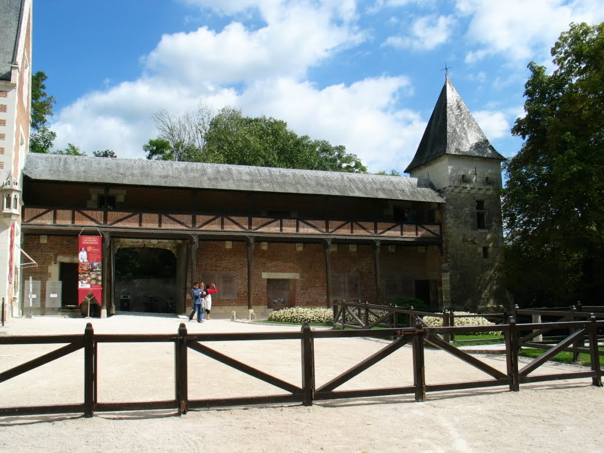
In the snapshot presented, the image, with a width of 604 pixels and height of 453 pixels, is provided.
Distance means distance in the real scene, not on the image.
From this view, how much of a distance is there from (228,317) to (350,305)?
26.3 feet

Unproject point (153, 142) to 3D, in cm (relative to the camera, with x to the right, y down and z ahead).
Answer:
(-932, -528, 3334)

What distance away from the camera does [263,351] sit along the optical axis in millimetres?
9914

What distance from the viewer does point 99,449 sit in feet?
13.5

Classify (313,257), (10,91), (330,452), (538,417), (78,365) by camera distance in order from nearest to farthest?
(330,452), (538,417), (78,365), (10,91), (313,257)

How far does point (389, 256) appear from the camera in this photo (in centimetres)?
2405

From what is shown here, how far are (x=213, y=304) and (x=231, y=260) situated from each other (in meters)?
1.91

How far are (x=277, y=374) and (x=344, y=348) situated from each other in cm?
354

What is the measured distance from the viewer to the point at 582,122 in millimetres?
19172

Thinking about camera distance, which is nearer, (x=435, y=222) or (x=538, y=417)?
(x=538, y=417)

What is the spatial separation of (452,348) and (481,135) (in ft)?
71.6

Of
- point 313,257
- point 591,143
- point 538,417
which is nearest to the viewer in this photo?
point 538,417

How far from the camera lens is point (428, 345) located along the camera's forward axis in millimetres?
11758

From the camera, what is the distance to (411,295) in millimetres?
24156

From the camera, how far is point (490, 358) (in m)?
10.1

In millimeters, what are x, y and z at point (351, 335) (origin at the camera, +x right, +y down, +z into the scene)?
(543, 1185, 5781)

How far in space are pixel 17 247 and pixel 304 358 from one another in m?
14.8

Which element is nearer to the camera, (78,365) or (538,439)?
(538,439)

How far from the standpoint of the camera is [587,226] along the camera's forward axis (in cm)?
1859

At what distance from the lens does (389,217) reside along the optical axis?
24.1 m

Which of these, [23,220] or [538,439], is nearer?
[538,439]

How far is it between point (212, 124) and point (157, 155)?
15.6ft

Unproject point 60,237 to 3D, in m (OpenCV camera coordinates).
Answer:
(-8.90, 0.40, 19.55)
